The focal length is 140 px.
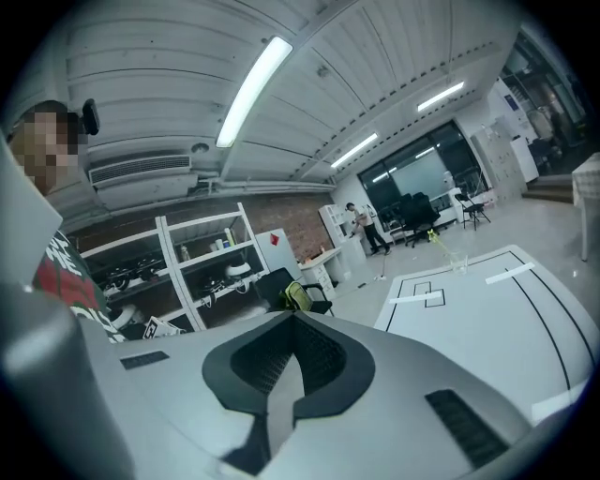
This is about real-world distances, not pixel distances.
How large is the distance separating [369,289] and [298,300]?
1.43m

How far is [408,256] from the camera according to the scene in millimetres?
2548

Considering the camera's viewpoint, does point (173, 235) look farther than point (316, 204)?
No

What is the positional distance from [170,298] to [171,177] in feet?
5.29

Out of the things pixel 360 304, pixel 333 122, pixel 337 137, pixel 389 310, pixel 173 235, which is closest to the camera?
pixel 389 310

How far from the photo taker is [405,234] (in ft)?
11.73

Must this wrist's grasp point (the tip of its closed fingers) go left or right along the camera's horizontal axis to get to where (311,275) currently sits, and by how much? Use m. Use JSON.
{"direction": "right", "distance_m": 0.269}

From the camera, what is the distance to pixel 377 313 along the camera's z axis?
151.3cm

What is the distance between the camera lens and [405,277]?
23.80 inches

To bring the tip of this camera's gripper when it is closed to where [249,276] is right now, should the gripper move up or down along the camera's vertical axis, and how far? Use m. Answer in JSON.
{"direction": "down", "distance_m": 0.392}

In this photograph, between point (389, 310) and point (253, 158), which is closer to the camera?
point (389, 310)

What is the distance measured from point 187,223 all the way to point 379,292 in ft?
9.07

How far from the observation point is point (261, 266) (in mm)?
1883

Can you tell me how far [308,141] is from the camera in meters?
2.47

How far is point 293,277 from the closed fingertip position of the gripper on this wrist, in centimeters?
211.6

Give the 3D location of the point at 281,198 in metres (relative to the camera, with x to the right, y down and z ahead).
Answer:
(-0.397, -1.047, 3.447)

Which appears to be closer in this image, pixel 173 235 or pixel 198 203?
pixel 173 235

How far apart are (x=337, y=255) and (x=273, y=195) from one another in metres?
2.10

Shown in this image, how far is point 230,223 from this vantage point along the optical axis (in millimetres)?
2034

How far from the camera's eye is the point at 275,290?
5.323ft

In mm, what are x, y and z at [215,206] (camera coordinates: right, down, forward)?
(-1476, -600, 2301)

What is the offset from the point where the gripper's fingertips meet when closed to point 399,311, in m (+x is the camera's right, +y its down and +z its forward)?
(0.374, 0.204, 0.306)

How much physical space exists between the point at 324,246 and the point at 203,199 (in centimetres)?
310.9

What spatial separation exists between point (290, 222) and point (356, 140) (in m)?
2.68

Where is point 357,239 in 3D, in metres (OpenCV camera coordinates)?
(1.698, -0.018, 3.832)

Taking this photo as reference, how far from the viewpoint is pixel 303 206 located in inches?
152.47

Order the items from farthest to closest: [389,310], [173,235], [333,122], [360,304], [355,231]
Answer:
1. [355,231]
2. [333,122]
3. [360,304]
4. [173,235]
5. [389,310]
